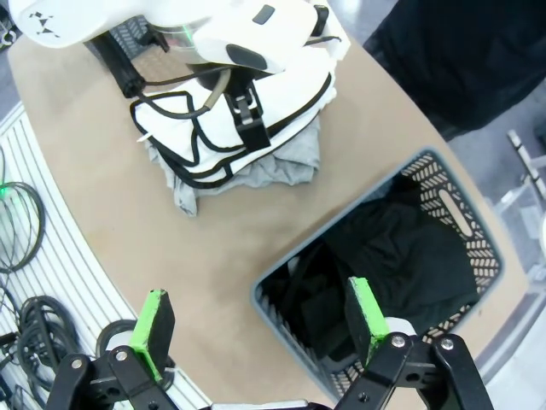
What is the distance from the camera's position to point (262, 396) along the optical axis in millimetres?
435

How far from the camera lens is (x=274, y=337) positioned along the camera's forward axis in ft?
1.470

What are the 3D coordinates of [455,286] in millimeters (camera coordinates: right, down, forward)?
(218, 88, 317)

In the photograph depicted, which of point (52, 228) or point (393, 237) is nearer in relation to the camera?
point (393, 237)

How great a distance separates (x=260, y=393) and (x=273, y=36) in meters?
0.476

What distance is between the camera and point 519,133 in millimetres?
1496

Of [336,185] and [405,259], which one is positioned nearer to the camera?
[405,259]

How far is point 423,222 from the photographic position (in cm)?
36.6

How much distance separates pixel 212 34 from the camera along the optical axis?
18.5 cm

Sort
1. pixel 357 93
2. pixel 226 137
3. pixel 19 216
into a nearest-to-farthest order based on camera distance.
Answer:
pixel 226 137, pixel 357 93, pixel 19 216

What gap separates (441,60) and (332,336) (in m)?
0.534

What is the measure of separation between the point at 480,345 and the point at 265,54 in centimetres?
60.2

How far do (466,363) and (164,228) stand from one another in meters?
0.446

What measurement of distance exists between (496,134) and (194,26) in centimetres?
193.8

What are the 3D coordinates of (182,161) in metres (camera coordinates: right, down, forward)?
(-0.126, -0.072, 0.420)

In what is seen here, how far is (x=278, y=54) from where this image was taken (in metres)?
0.197

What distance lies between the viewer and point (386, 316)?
29.7 cm

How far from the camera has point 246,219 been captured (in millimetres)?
466

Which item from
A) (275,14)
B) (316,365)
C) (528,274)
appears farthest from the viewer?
(528,274)

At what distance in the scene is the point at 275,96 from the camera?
42.5 cm

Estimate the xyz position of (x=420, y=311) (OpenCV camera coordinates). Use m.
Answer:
(0.159, 0.106, 0.297)

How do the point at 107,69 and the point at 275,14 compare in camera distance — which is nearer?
the point at 275,14

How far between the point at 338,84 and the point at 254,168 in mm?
216
